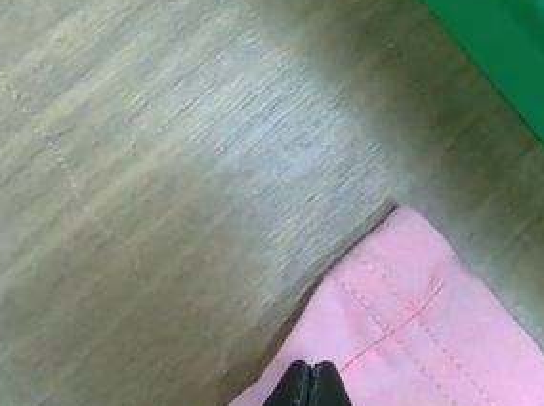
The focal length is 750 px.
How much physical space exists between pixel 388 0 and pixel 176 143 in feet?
0.186

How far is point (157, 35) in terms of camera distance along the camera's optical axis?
16.2cm

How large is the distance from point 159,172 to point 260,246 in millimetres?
26

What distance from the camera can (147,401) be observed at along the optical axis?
16.0 cm

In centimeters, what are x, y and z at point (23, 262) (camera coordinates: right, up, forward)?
(-5.0, -1.2, 15.7)

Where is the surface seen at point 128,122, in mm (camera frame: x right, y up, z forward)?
(-29, 16, 161)

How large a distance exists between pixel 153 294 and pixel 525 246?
3.40 inches

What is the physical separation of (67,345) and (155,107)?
5.3cm

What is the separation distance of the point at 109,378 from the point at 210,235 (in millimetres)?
37

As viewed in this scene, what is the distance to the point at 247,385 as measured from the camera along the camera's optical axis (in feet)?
0.534

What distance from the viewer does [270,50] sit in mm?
166

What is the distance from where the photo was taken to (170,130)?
0.532ft

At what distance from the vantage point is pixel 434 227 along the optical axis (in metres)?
0.170

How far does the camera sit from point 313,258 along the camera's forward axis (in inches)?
6.52

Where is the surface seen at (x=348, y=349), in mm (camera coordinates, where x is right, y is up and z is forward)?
(17, -33, 165)

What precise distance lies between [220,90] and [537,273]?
8.5 cm

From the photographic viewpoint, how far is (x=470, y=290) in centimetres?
17.0

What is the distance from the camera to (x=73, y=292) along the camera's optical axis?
15.8cm
